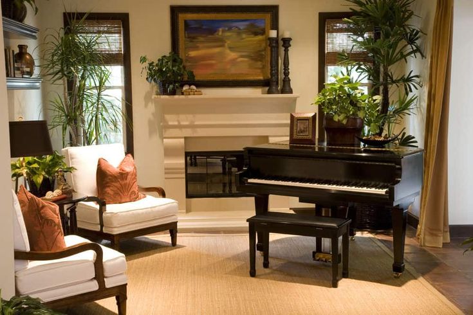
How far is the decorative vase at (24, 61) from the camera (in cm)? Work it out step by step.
Endpoints: (24, 44), (24, 77)
Physical size ≈ 28.1 cm
Apparent size = 77 − 44 = 33 px
Focal length ≈ 600 px
Distance = focal length × physical size ÷ apparent size = 600 × 28.1 ÷ 33 = 510.9 cm
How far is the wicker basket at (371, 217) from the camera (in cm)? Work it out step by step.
Endpoints: (356, 217), (391, 217)
Physical size ≈ 37.1 cm
Apparent size = 391 − 356 = 35 px
Distance = focal length × physical size ÷ apparent size = 600 × 37.1 ÷ 35 = 636.0 cm
